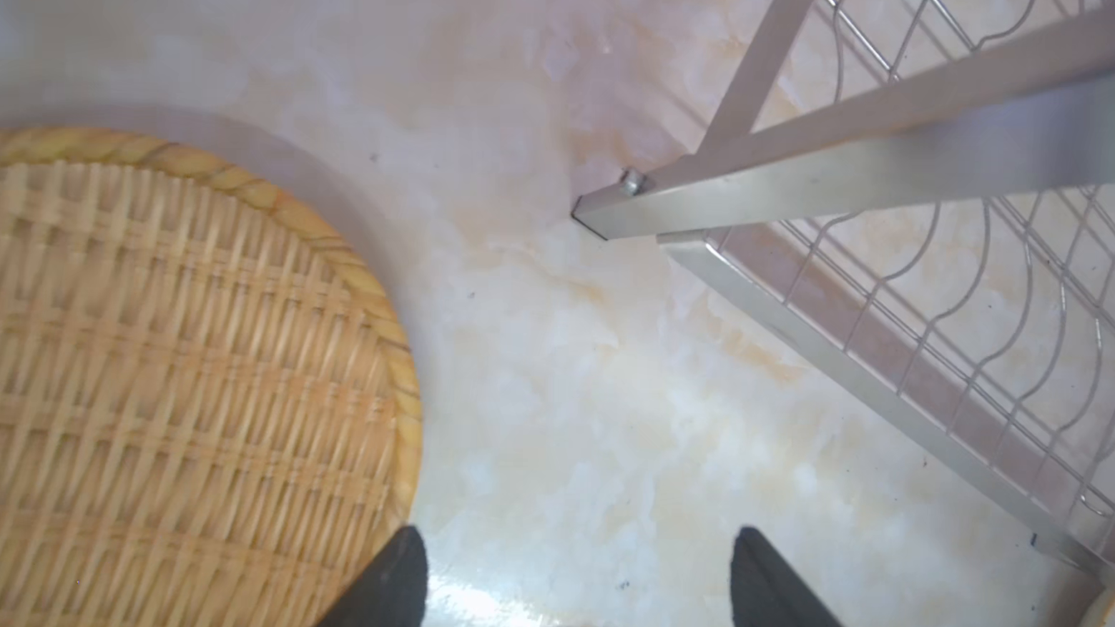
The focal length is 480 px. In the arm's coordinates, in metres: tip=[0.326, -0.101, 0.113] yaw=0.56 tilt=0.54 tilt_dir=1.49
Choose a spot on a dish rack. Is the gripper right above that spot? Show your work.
Dish rack: at (1042, 125)
Where the gripper would land: (478, 405)
Offset right in the image ≈ 0.044 m
Offset up in the image ≈ 0.069 m
Image right, in the arm's axes = (cos(yaw), sin(yaw)) = (cos(0.56), sin(0.56)) = (0.847, 0.531)
Image up, in the arm's axes = (-sin(yaw), cos(yaw)) = (-0.531, 0.847)
Move = offset right · image right + offset up · image up = 0.044 · (0.847, 0.531) + 0.069 · (-0.531, 0.847) = (0.001, 0.082) m
Target = tip + move = (0.326, -0.101) + (0.001, 0.082) = (0.327, -0.019) m
Distance to move = √(0.001² + 0.082²) = 0.082 m
Lined up (within 0.02 m)? 0.082 ≥ 0.02, so no
